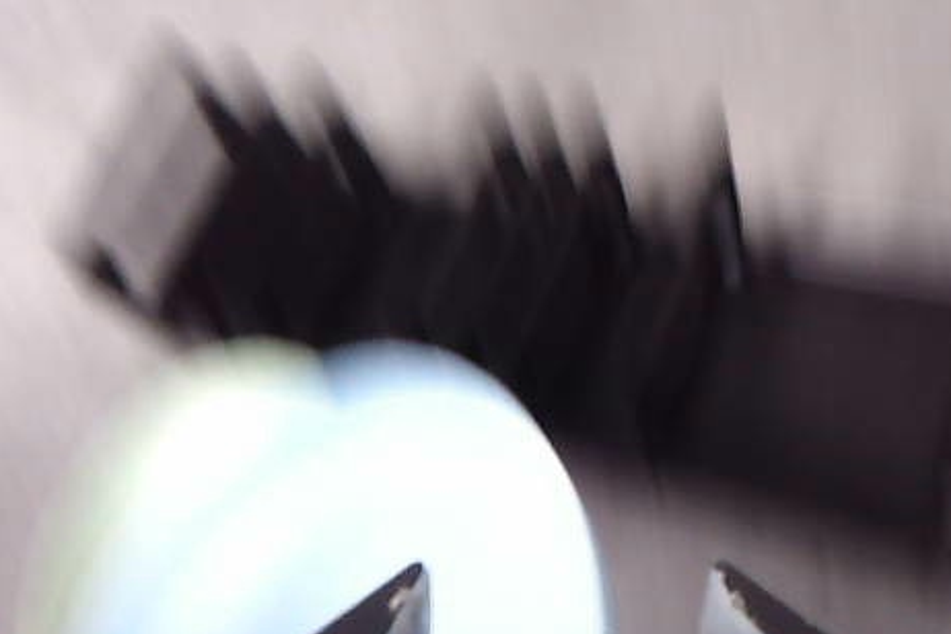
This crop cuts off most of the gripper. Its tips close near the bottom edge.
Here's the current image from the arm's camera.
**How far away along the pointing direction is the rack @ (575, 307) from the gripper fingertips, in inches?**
around 10.2 in

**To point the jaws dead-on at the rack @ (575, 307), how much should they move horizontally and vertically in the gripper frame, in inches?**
0.1 in to the right / 1.0 in down

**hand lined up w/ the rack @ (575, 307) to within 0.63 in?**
no

